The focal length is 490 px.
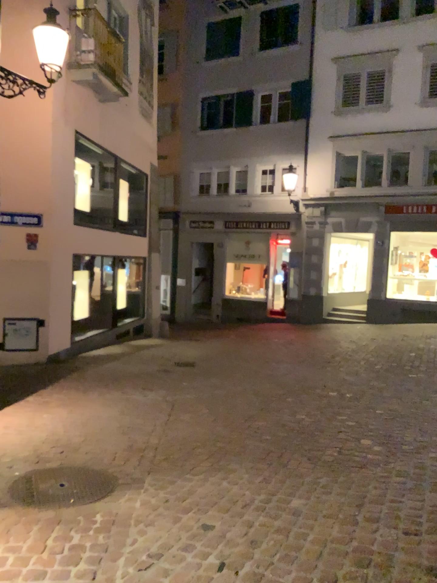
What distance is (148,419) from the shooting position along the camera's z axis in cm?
477

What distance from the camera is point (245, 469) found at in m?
3.40

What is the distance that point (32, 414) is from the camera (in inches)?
187

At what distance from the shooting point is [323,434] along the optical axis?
4.06m

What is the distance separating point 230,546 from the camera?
2414mm

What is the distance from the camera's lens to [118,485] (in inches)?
126

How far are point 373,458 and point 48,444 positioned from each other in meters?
2.54

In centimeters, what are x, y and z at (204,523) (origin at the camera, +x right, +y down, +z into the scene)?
(-7, 129, 264)

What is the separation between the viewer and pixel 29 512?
279 centimetres

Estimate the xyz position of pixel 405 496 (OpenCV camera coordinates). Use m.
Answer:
(1.09, 1.22, 2.82)

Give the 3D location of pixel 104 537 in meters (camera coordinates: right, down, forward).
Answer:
(-0.59, 1.32, 2.54)

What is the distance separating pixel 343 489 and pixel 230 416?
1.94m

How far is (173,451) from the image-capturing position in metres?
3.85

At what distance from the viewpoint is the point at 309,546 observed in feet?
7.73
